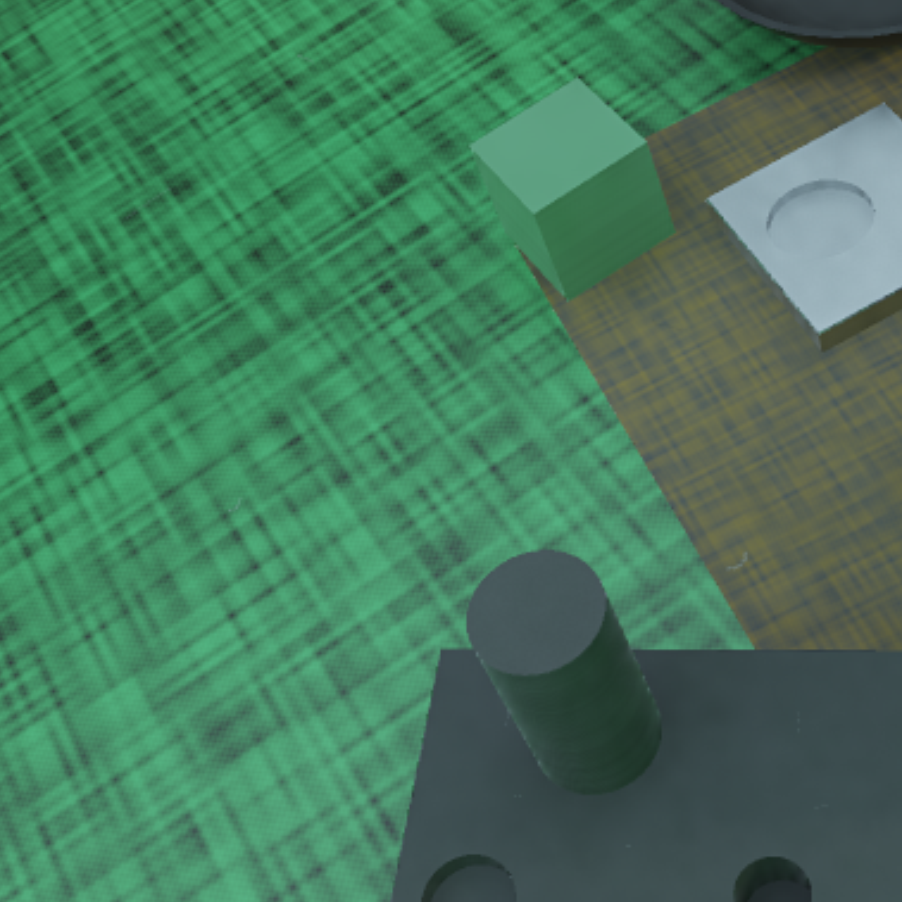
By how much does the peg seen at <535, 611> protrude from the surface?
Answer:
About 5.4 centimetres.
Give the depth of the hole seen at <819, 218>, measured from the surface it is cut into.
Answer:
About 0.4 centimetres.
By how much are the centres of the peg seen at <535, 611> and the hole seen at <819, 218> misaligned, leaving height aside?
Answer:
About 17.9 centimetres.
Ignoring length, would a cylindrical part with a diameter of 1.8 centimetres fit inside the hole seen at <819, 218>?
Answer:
Yes.
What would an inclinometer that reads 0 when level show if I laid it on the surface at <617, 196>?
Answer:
About 90 deg.
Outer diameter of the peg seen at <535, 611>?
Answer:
About 3.0 centimetres.
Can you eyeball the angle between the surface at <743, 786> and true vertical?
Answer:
About 90 deg.
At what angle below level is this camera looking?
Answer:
About 49 deg.
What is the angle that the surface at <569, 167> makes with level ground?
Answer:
About 0 deg.
